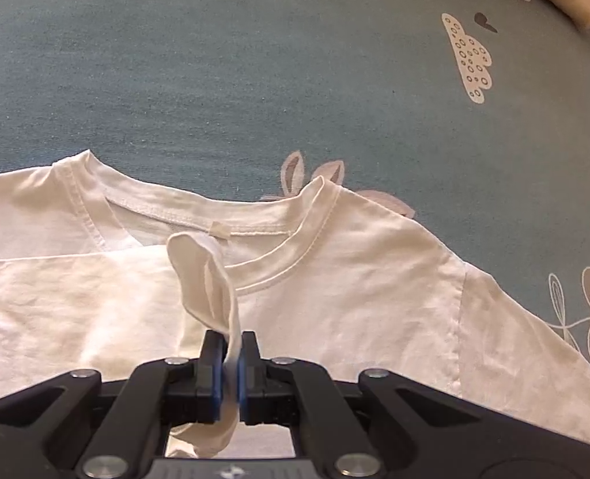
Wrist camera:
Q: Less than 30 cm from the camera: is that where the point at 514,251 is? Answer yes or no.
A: No.
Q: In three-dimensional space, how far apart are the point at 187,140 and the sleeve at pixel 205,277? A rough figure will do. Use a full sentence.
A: The estimated distance from the sleeve at pixel 205,277 to the point at 187,140 is 18 cm.
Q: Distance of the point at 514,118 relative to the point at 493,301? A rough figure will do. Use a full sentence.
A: A string stretched from the point at 493,301 to the point at 514,118 would measure 23 cm.
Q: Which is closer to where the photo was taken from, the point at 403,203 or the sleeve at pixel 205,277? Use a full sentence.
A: Of the two, the point at 403,203 and the sleeve at pixel 205,277, the one nearest the camera is the sleeve at pixel 205,277.
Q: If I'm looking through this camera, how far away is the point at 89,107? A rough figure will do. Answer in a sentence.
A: The distance between the camera and the point at 89,107 comes out to 28 cm.
